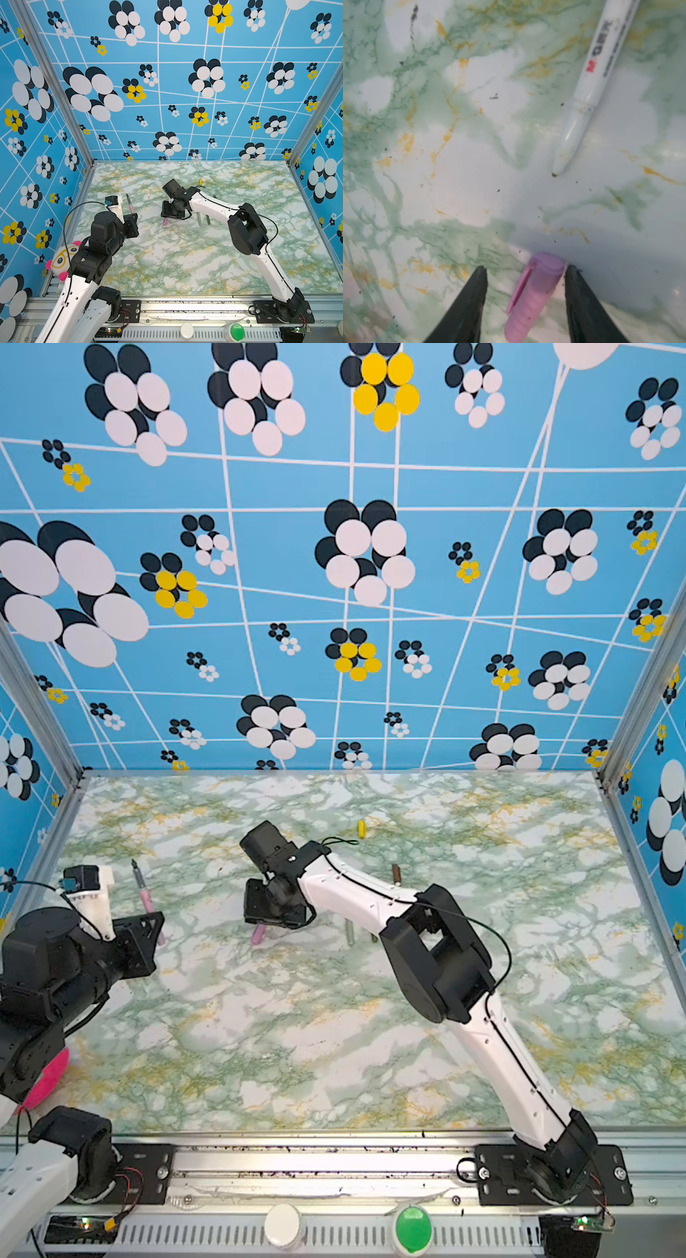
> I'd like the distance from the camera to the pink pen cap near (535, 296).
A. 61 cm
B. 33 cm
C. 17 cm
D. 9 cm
D. 9 cm
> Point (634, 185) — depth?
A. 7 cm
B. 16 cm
A. 7 cm
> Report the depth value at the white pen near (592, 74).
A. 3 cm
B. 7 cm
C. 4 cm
B. 7 cm
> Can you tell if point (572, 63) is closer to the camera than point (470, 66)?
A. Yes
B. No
A. Yes
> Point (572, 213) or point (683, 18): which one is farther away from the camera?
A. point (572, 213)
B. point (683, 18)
A. point (572, 213)
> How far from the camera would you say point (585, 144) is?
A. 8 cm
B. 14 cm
A. 8 cm
